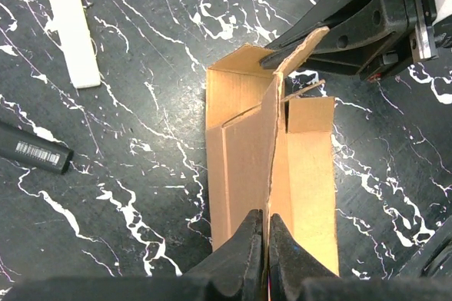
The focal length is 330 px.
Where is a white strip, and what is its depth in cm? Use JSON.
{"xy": [68, 30], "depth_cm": 27.9}
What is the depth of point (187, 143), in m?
0.317
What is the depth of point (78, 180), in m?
0.297
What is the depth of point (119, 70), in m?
0.301
